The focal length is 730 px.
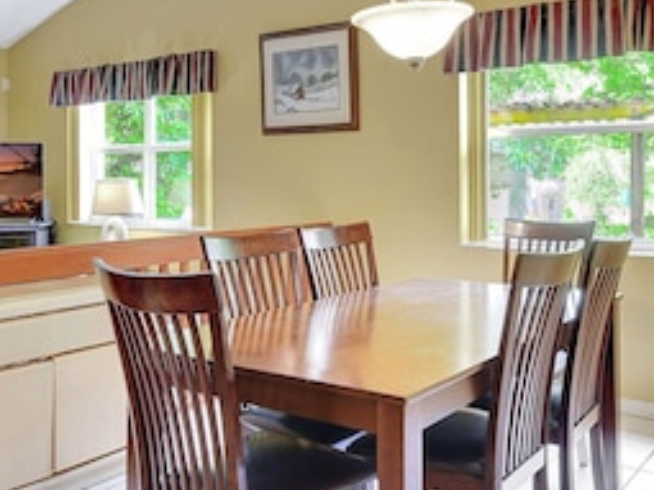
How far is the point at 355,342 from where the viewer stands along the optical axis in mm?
2107

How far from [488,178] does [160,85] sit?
2683 millimetres

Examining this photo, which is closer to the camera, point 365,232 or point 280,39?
point 365,232

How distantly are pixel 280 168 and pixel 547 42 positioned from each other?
202cm

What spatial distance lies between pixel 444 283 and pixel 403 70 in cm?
158

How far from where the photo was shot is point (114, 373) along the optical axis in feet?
10.2

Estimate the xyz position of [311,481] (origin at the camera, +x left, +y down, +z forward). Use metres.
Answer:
(0.03, 0.56, 1.86)

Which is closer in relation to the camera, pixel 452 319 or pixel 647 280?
pixel 452 319

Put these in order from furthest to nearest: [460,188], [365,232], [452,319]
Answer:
[460,188] → [365,232] → [452,319]

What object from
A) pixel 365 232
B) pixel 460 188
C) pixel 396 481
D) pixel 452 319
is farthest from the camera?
pixel 460 188

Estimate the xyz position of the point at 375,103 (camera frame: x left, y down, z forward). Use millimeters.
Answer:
(-304, -853, 4296)

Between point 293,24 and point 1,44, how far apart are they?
3.40 m

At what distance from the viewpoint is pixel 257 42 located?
4838 millimetres

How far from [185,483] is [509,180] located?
264cm

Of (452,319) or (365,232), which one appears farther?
(365,232)

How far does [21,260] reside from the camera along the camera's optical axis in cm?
310

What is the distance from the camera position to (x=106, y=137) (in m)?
6.24

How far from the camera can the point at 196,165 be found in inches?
211

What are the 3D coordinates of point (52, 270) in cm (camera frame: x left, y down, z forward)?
(112, 9, 320)

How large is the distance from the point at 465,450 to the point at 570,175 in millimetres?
2093

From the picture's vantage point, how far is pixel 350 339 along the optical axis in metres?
2.14

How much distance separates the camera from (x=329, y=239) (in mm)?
3087

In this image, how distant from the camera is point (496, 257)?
3914 mm
